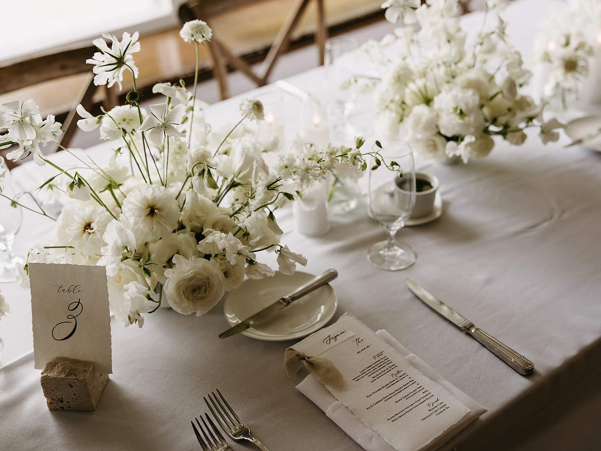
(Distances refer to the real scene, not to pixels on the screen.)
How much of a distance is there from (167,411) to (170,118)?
45 cm

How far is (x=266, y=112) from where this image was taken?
4.38ft

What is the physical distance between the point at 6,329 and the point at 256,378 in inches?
19.8

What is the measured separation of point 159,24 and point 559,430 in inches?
128

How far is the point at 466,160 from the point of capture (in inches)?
53.4

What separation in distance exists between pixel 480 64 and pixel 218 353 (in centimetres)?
97

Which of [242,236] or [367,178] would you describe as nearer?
[242,236]

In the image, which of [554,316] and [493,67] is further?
[493,67]

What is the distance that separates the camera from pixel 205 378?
3.02 ft

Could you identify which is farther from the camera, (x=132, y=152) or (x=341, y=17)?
(x=341, y=17)

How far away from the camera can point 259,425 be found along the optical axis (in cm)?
83

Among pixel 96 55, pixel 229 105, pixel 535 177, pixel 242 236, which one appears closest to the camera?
pixel 96 55

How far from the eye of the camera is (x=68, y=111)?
3.27m

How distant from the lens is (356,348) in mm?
922

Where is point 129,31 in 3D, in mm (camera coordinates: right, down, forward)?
(-1018, -1153, 3315)

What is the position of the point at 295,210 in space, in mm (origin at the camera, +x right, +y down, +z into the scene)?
(-12, -34, 1240)

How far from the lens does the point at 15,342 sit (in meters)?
1.01

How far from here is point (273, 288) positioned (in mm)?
1082

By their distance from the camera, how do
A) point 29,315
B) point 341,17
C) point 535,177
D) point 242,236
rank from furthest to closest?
1. point 341,17
2. point 535,177
3. point 29,315
4. point 242,236

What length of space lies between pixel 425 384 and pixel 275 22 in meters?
4.06

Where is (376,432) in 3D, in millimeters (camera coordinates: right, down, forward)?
(107, 291, 790)

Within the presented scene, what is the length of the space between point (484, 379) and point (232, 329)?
418mm

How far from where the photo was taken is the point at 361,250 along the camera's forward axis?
1198mm
